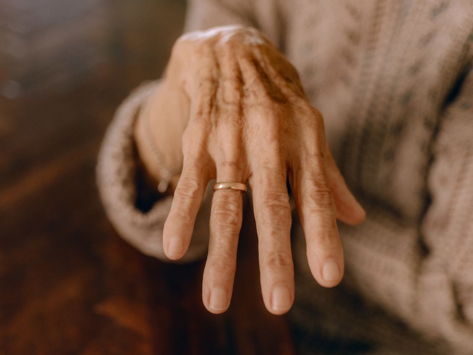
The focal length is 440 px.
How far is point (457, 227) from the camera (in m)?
0.304
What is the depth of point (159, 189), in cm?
36.1
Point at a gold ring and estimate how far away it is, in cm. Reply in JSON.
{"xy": [230, 186], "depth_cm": 24.1}
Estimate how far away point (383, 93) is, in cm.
33.5
